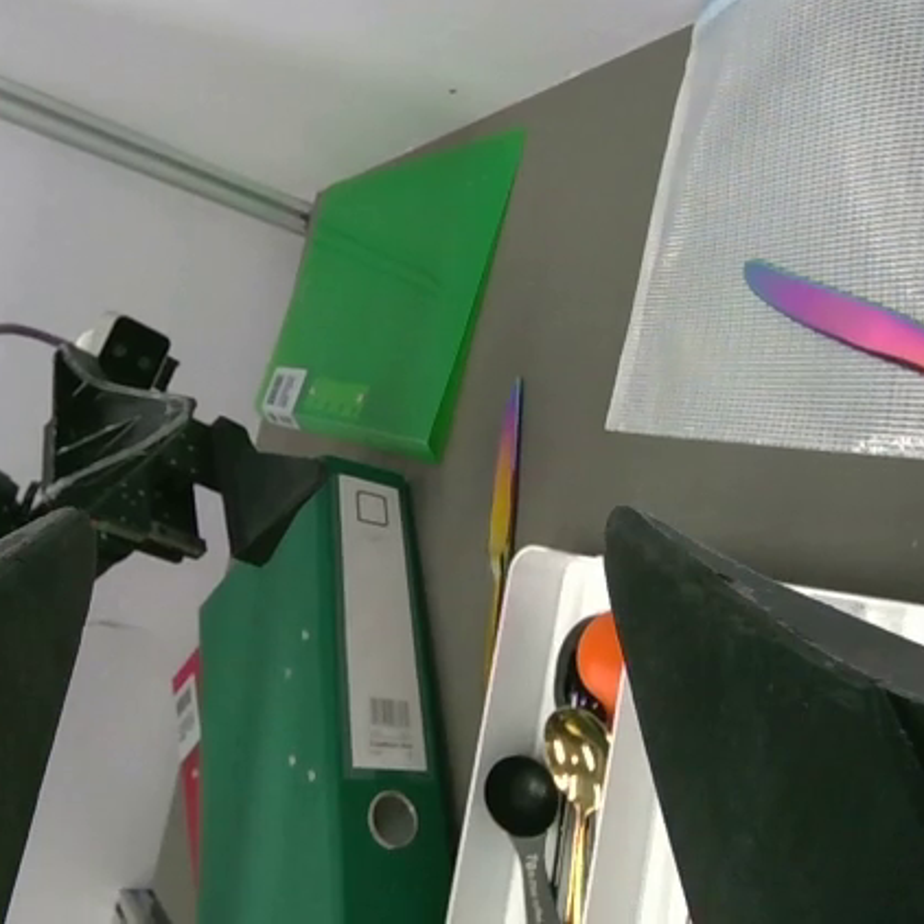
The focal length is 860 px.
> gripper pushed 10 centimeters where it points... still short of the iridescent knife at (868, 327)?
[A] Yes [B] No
A
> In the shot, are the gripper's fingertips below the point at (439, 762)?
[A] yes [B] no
B
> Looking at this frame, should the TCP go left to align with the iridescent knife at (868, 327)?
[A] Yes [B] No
B
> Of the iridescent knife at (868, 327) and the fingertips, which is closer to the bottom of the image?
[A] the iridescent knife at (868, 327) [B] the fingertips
B
